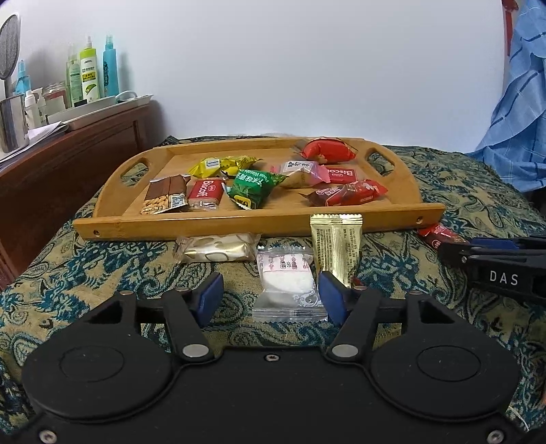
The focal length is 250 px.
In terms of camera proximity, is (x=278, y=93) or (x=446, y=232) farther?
(x=278, y=93)

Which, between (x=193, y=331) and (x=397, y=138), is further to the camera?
(x=397, y=138)

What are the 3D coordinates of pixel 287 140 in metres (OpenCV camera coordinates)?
(0.025, -0.126, 0.416)

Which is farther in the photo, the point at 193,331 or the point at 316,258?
the point at 316,258

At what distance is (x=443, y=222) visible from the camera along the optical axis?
9.22 inches

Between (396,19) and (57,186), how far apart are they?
786mm

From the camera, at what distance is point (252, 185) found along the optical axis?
0.234m

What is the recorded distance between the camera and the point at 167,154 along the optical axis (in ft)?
1.320

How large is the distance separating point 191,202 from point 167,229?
0.165 ft

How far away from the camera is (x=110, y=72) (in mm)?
480

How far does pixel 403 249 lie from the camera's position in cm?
20.1

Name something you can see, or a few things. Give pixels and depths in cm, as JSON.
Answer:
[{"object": "dark wooden cabinet", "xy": [68, 161], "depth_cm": 30.7}, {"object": "white sweet", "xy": [287, 283], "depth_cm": 15.6}, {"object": "cream packet", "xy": [215, 248], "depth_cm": 18.8}, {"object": "gold sachet", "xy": [336, 249], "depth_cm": 17.1}, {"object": "brown-and-red chocolate bar", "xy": [440, 236], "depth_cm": 19.2}, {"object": "wooden tray", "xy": [259, 225], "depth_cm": 20.8}]

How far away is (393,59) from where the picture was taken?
0.489 metres

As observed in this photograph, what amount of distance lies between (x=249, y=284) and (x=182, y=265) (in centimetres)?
6.0

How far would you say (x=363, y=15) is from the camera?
0.438 meters

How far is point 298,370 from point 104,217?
233 mm

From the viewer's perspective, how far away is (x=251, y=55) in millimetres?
519

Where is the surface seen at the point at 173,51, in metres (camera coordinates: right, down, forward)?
(-0.252, -0.418, 0.515)
